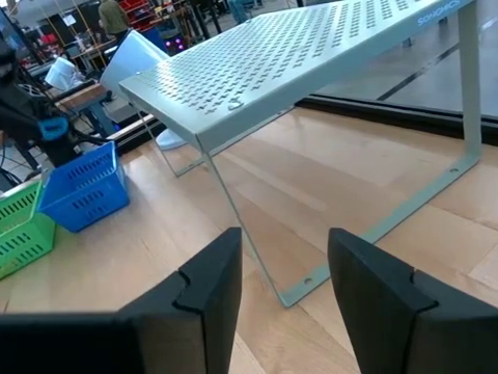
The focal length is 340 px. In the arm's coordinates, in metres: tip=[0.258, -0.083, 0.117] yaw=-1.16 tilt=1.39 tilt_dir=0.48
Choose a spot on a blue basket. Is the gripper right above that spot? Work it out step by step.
Blue basket: at (85, 193)
Where the gripper would land: below the picture
Offset right in the picture ≈ -0.289 m
Offset up in the picture ≈ 0.293 m
Picture right, in the arm's axes = (cos(yaw), sin(yaw)) = (cos(-1.16), sin(-1.16)) = (0.399, -0.917)
Picture up, in the arm's axes = (-sin(yaw), cos(yaw)) = (0.917, 0.399)
Move = offset right × picture right + offset up × picture up = -0.289 × (0.399, -0.917) + 0.293 × (0.917, 0.399) = (0.153, 0.382) m
Goal = tip + move = (0.258, -0.083) + (0.153, 0.382) = (0.411, 0.299) m
Length of the move = √(0.153² + 0.382²) = 0.412 m
Lined up (within 0.02 m)? 0.412 ≥ 0.02, so no
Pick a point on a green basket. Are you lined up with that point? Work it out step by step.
Green basket: at (6, 235)
Where the gripper would land: below the picture
Offset right in the picture ≈ -0.371 m
Offset up in the picture ≈ 0.235 m
Picture right, in the arm's axes = (cos(yaw), sin(yaw)) = (cos(-1.16), sin(-1.16)) = (0.399, -0.917)
Picture up, in the arm's axes = (-sin(yaw), cos(yaw)) = (0.917, 0.399)
Move = offset right × picture right + offset up × picture up = -0.371 × (0.399, -0.917) + 0.235 × (0.917, 0.399) = (0.067, 0.434) m
Goal = tip + move = (0.258, -0.083) + (0.067, 0.434) = (0.325, 0.351) m
Length of the move = √(0.067² + 0.434²) = 0.439 m
Lined up (within 0.02 m)? 0.439 ≥ 0.02, so no
